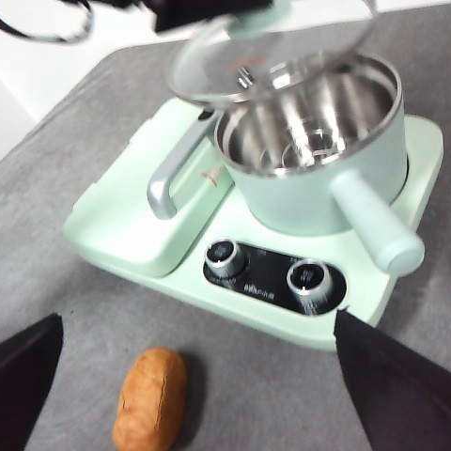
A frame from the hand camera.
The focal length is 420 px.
the lid seen at (250,55) vert. offset from the tool axis, wrist cam	up: 7 cm
nearer to end effector the side handle seen at (158,188) vs the potato	the potato
left/right shift for the lid seen at (250,55)	right: 4 cm
the lid seen at (250,55) distance along gripper axis	26 cm
